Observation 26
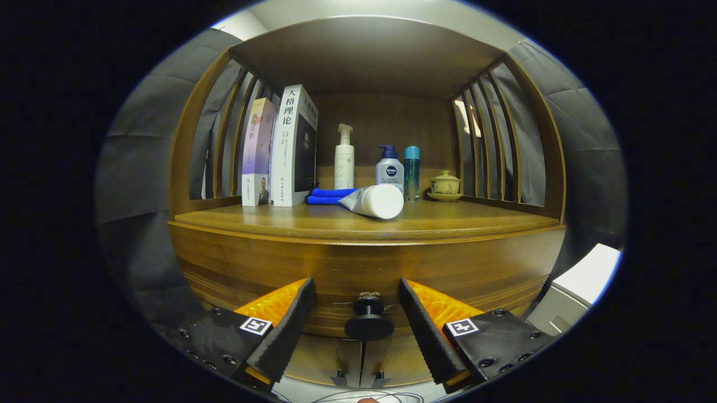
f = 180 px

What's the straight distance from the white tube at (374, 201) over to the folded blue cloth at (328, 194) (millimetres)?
160 mm
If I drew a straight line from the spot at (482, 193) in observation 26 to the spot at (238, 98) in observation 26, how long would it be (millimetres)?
605 mm
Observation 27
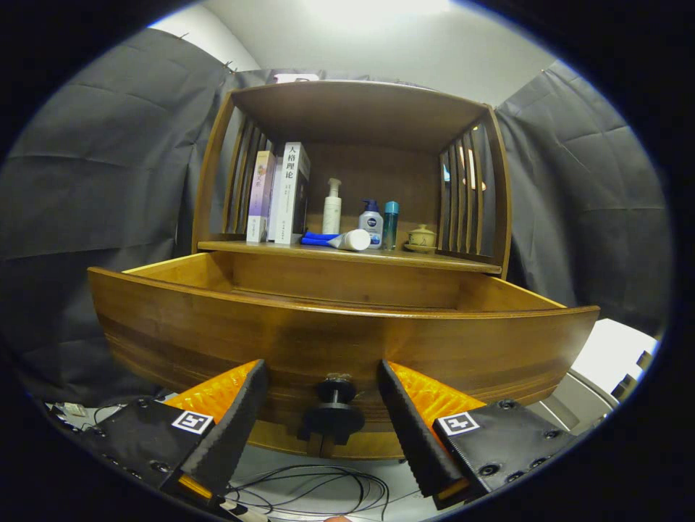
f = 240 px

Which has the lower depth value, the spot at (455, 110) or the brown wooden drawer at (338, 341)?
the brown wooden drawer at (338, 341)
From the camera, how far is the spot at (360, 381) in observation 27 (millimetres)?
148 mm
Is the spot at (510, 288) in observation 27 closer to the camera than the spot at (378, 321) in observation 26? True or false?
false
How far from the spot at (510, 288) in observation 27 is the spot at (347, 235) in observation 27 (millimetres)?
284 mm
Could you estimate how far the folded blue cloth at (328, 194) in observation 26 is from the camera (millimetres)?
322 mm
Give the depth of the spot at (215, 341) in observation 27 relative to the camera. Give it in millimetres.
144 mm
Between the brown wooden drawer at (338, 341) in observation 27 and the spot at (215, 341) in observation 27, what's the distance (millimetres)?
90 mm
